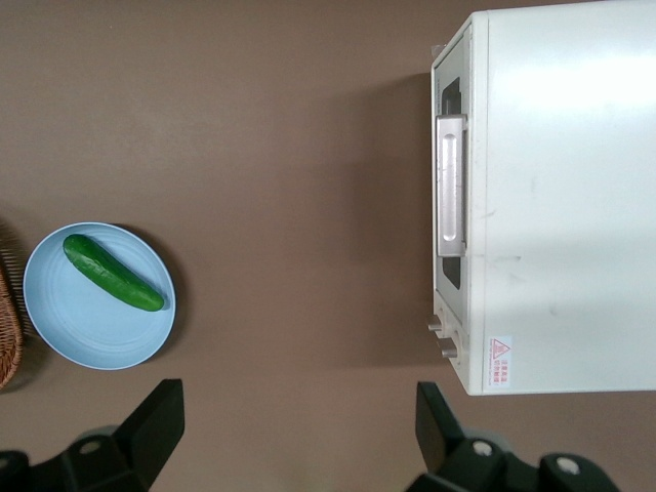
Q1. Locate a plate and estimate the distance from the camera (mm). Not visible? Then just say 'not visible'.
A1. 73,327, 600 millimetres

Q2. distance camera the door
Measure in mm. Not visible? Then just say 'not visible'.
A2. 470

